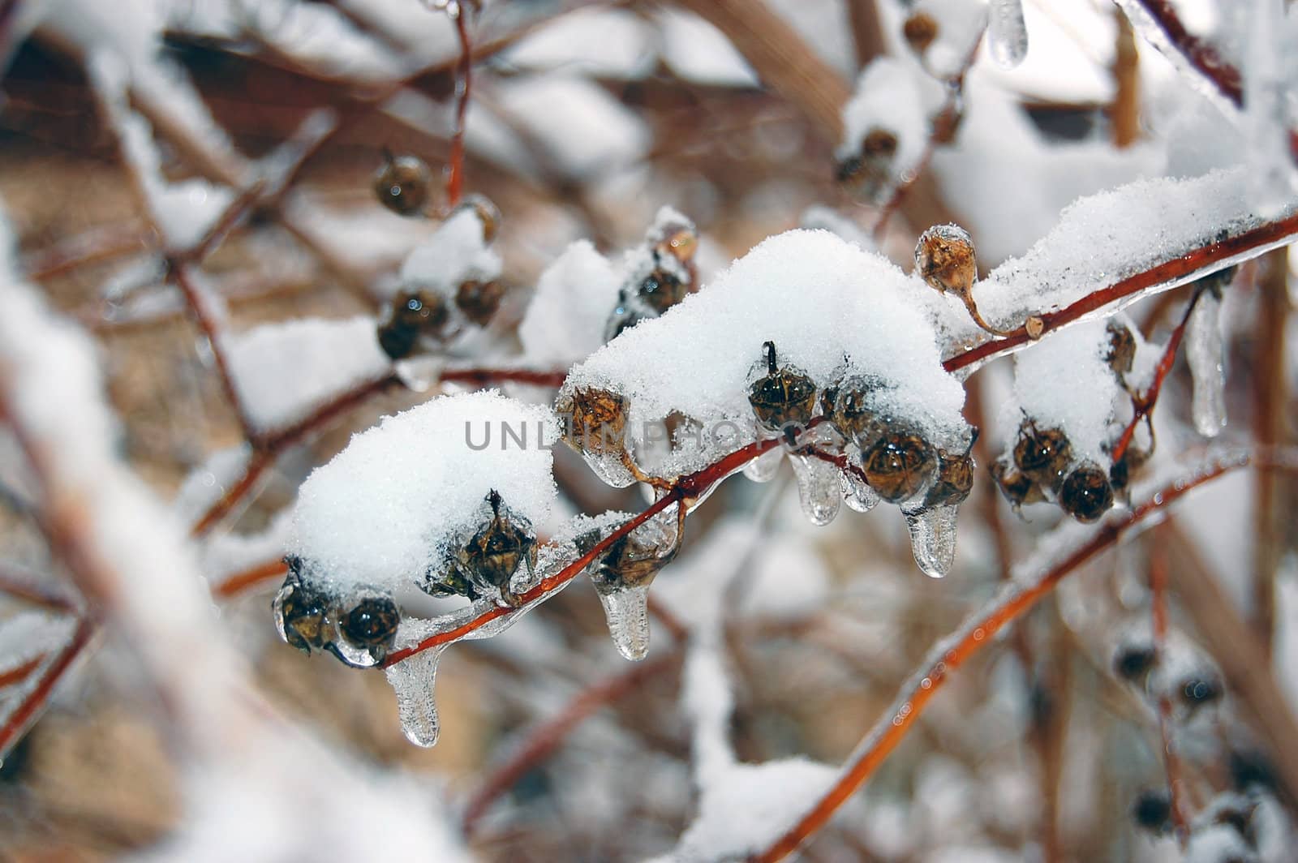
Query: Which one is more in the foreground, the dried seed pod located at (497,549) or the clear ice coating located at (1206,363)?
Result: The dried seed pod.
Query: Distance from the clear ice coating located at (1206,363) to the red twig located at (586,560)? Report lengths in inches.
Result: 3.8 inches.
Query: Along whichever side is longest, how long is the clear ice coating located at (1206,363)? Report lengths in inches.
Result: 0.8 inches.
